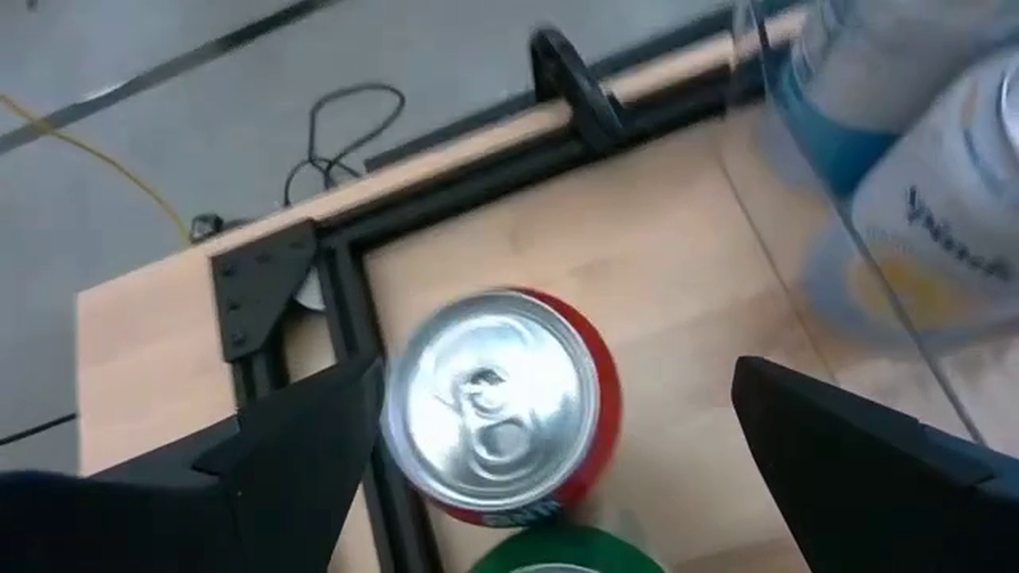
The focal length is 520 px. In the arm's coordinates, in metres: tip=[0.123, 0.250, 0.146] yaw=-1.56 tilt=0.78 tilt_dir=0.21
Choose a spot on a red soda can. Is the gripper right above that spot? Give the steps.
Red soda can: at (497, 403)
Going straight down, the gripper lands at: (570, 398)
Offset right in the image ≈ -0.018 m
Offset up in the image ≈ 0.000 m
Image right, in the arm's axes = (cos(yaw), sin(yaw)) = (cos(-1.56), sin(-1.56)) = (0.011, -1.000)
Image up, in the arm's axes = (-sin(yaw), cos(yaw)) = (1.000, 0.011)
Move = offset right × image right + offset up × image up = -0.018 × (0.011, -1.000) + 0.000 × (1.000, 0.011) = (0.000, 0.018) m
New position = tip + move = (0.123, 0.250) + (0.000, 0.018) = (0.123, 0.268) m
Distance to move = √(0.000² + 0.018²) = 0.018 m
Lined up (within 0.02 m)? 0.018 < 0.02, so yes
